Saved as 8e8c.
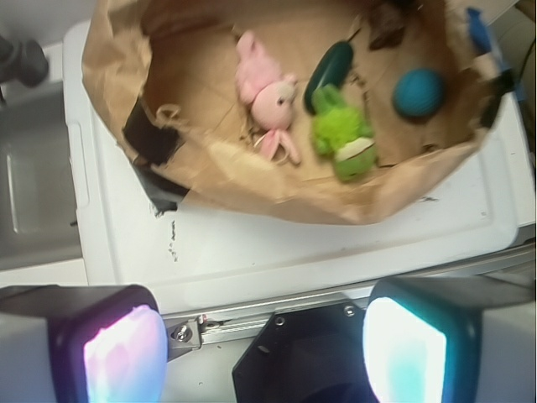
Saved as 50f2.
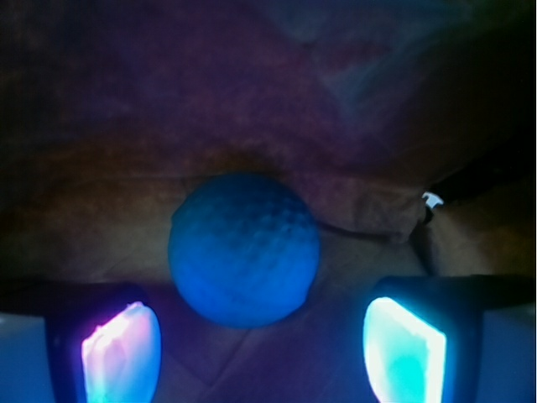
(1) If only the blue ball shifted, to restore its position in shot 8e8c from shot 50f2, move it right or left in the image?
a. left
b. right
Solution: b
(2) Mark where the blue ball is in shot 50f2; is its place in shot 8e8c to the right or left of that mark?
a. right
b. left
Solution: a
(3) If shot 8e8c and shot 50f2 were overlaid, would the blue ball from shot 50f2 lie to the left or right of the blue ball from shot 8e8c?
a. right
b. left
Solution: b
